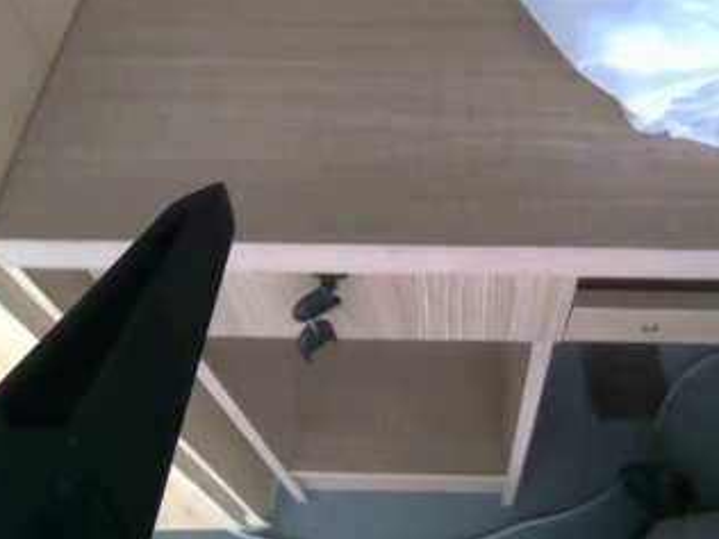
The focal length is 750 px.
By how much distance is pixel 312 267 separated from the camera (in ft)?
1.29

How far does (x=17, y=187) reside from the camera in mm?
420

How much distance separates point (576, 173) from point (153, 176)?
0.23m

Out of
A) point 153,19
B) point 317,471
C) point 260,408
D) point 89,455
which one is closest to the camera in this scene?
point 89,455

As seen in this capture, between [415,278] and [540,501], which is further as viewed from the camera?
[540,501]

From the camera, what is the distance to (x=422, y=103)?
0.43m

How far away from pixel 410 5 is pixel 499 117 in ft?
0.35

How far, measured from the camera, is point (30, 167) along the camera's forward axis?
0.43 m

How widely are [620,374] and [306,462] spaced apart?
1.492 feet

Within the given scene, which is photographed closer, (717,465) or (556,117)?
(556,117)

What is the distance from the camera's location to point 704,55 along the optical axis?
356 mm

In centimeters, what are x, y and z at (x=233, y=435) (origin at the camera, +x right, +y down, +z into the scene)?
(-12.6, 17.4, 81.7)

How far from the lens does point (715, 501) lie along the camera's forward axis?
3.102 feet

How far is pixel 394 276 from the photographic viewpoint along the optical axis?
43.3 centimetres

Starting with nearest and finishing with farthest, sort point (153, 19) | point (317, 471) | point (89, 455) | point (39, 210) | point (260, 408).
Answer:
point (89, 455), point (39, 210), point (153, 19), point (260, 408), point (317, 471)

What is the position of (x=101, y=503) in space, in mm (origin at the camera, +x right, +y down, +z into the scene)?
(-29, 27, 93)

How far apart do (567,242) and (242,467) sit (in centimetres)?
59.2

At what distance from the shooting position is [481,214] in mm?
384

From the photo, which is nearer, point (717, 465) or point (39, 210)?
point (39, 210)

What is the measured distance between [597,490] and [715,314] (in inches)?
22.99

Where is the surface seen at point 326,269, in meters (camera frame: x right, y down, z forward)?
(-0.015, 0.001, 0.395)

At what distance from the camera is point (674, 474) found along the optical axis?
96.8cm

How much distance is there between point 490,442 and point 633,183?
1.933ft
